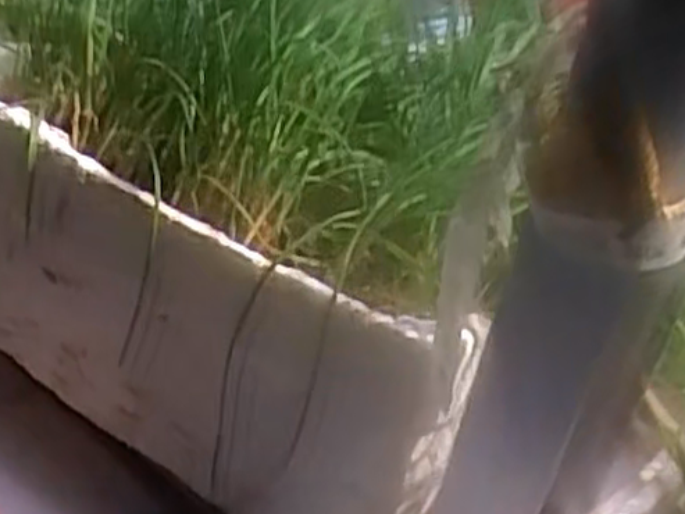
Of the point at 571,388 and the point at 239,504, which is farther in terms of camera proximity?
the point at 239,504

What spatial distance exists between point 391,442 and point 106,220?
20.6cm

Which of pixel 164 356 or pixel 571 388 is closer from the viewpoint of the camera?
pixel 571 388

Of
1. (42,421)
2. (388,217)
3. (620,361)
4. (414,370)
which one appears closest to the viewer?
(620,361)

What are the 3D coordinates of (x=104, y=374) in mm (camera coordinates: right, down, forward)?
(-143, 71, 600)

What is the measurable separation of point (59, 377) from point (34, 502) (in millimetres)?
78

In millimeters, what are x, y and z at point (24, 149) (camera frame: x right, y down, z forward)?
(-188, -64, 596)

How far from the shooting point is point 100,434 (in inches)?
23.54

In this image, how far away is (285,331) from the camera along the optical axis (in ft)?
1.763

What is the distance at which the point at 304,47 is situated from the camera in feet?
1.875

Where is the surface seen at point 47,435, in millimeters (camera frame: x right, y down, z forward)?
(-181, 109, 605)

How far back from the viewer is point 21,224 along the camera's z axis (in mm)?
616

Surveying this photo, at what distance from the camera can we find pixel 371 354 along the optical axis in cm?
50.3

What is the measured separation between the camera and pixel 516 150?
0.402 m

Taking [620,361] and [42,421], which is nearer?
[620,361]

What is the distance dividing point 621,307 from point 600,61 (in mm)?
108

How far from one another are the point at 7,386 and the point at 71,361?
0.186 ft

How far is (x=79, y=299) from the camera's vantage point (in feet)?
1.973

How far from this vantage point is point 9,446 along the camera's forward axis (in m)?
0.611

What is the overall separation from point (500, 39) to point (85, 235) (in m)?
0.255

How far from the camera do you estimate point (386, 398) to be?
502 mm

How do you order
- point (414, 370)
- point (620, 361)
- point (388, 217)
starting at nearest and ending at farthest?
point (620, 361)
point (414, 370)
point (388, 217)

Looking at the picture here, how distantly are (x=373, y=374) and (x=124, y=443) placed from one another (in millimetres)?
180
